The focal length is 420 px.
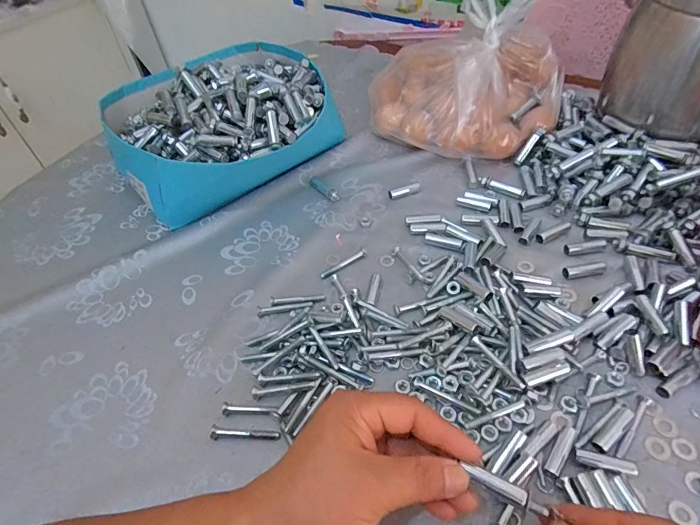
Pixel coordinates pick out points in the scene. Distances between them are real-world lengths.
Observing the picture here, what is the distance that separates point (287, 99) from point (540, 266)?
0.337 metres

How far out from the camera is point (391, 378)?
1.220 ft

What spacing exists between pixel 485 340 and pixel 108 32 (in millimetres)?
1366

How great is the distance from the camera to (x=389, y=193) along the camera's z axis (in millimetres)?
521

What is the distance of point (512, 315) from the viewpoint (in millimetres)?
387

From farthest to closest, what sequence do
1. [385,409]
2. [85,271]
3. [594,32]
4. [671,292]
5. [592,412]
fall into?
[594,32] > [85,271] > [671,292] > [592,412] > [385,409]

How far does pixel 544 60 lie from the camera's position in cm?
56.2

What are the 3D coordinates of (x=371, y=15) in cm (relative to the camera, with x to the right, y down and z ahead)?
(4.1, -47.5, 81.1)

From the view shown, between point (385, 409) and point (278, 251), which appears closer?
point (385, 409)

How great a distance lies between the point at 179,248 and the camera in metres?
0.485

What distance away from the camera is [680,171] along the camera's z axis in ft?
1.532

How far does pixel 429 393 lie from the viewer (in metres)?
0.353

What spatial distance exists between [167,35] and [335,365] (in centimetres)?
120.3

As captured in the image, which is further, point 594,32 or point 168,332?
point 594,32

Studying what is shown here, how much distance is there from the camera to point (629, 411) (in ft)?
1.087

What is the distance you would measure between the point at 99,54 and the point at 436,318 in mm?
1336

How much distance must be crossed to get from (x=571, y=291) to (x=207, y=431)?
14.12 inches

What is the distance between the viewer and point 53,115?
1.161 metres

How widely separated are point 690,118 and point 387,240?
373mm

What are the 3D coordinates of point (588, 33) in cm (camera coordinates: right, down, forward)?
(35.9, -34.6, 65.4)

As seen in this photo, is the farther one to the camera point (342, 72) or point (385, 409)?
point (342, 72)

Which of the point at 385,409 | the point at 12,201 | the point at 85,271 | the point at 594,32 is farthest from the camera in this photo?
the point at 594,32

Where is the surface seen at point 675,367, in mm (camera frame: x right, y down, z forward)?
(266, 86, 358)
